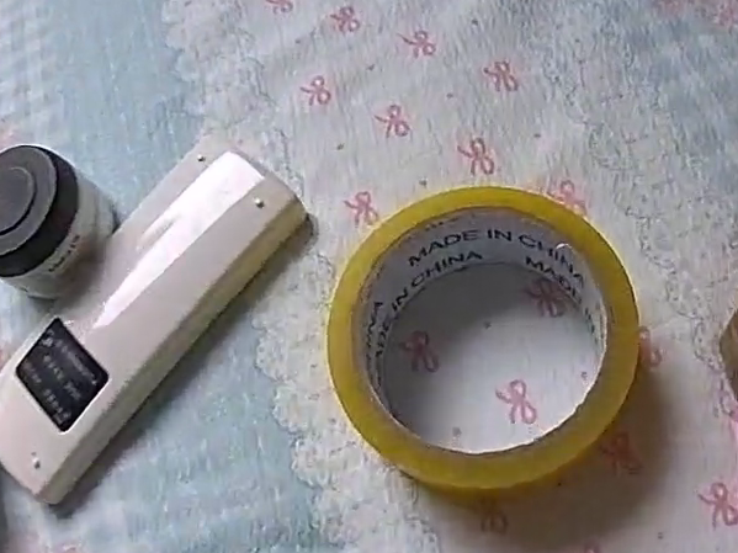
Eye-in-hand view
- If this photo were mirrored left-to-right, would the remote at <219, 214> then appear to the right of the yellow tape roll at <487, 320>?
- yes
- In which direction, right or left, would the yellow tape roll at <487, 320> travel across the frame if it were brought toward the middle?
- left
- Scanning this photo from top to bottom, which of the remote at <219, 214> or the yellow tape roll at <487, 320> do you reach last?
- the yellow tape roll
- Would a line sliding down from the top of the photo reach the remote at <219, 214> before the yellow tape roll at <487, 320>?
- yes
